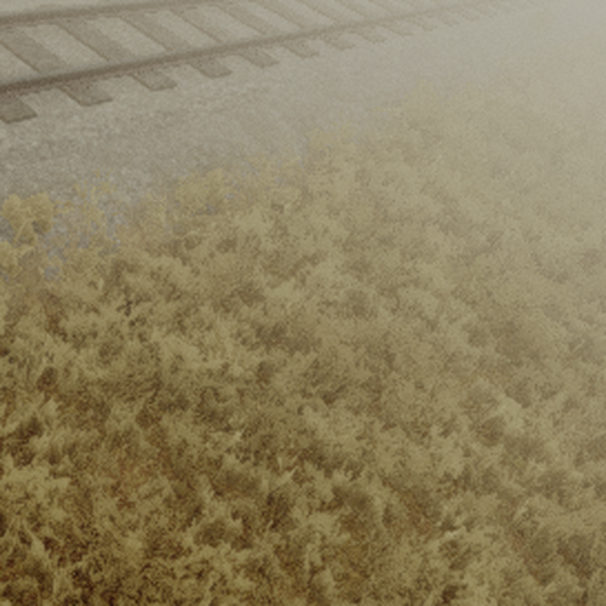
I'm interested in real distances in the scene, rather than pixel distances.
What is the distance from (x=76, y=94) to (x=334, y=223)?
3448 millimetres

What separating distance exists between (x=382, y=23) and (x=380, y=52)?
4.74ft

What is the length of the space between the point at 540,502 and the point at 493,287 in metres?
2.62

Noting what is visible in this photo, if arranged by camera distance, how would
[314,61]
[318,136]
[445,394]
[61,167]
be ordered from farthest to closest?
[314,61], [318,136], [445,394], [61,167]

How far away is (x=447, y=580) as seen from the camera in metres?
5.93

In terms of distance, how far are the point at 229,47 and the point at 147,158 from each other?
351cm

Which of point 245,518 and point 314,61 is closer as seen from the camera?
point 245,518

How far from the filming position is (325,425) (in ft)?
20.7

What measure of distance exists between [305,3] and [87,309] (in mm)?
10044

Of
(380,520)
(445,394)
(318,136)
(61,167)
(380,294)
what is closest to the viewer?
(380,520)

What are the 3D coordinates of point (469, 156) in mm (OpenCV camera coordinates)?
(2414, -2289, 11559)

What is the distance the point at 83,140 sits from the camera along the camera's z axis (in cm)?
767

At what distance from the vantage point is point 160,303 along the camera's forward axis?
635 cm

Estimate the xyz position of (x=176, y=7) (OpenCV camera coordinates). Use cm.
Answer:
(-212, -493, 1134)

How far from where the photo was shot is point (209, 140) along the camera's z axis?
8.88m

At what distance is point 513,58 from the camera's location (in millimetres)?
16016

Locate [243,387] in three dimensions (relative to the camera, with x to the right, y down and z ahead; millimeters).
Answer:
(-575, 730, 6376)

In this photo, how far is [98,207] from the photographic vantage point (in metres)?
7.08

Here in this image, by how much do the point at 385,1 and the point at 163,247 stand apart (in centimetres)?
1111

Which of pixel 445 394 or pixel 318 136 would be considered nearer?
pixel 445 394

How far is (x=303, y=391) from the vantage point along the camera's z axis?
7044 millimetres

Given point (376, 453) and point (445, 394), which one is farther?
point (445, 394)

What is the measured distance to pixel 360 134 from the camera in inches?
444
